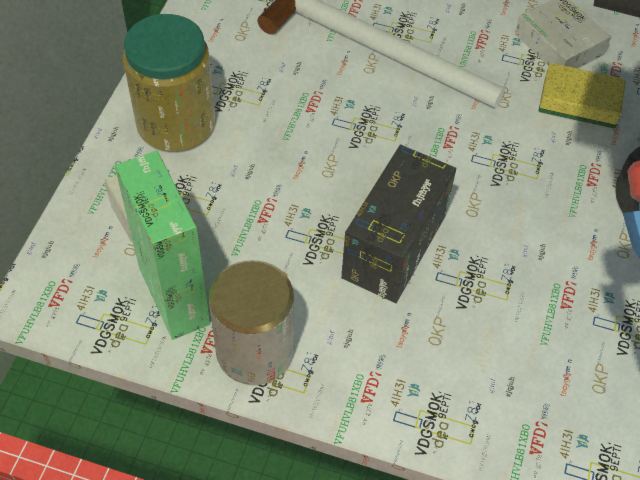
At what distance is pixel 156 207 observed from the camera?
832 mm

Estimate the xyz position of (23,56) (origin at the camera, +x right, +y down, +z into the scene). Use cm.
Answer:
(-48.0, -29.7, 160.1)

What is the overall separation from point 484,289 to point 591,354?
0.397 ft

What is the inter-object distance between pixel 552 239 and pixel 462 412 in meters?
0.224

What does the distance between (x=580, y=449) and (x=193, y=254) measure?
0.394 meters

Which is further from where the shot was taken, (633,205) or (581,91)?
(581,91)

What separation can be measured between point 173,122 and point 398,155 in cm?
24.1

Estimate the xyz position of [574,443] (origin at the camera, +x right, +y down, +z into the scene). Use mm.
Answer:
(233, 187, 907)

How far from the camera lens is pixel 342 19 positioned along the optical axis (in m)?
1.167

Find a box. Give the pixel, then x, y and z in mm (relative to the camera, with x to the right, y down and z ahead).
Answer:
(397, 223), at (73, -16, 934)

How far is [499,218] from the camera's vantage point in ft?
3.425

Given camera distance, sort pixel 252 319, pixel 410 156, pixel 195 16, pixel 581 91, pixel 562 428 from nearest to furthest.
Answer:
pixel 252 319 < pixel 562 428 < pixel 410 156 < pixel 581 91 < pixel 195 16

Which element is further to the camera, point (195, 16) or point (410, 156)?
point (195, 16)

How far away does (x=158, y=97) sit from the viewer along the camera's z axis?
39.48 inches

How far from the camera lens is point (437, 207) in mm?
966

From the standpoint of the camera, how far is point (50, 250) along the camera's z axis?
3.305 ft

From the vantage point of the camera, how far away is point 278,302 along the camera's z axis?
0.854m

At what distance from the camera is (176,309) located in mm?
913
